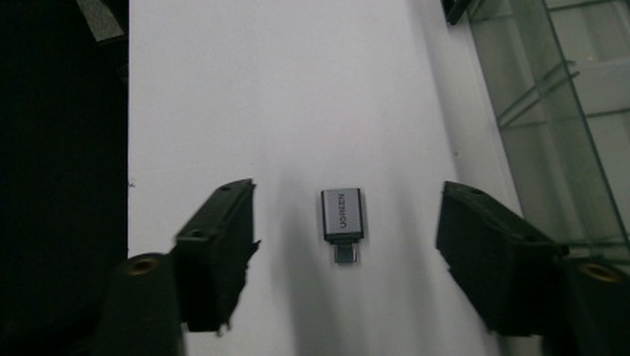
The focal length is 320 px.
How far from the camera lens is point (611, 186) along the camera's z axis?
11.8 centimetres

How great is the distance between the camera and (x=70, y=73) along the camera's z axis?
15.2 centimetres

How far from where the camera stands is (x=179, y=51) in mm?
144

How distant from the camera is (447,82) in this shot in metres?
0.133

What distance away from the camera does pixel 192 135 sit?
0.440ft

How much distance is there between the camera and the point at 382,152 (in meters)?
0.128

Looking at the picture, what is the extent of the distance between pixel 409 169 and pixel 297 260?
55 mm

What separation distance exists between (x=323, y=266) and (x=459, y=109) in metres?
0.083

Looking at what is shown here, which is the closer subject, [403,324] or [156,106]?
[403,324]

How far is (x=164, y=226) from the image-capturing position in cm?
12.6

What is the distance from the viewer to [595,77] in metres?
0.127

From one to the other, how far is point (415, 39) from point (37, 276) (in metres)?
0.186

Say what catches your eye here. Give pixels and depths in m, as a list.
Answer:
- box wall [572, 97]: 0.085 m
- small silver USB adapter [342, 215]: 0.116 m

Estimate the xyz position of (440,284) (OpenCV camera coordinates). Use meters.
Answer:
(0.045, 0.038, 0.116)

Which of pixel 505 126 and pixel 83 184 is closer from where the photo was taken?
pixel 505 126

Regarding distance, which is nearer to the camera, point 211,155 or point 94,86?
point 211,155

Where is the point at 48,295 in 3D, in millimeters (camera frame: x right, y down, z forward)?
(-108, 48, 130)

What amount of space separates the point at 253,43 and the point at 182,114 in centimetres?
4.4
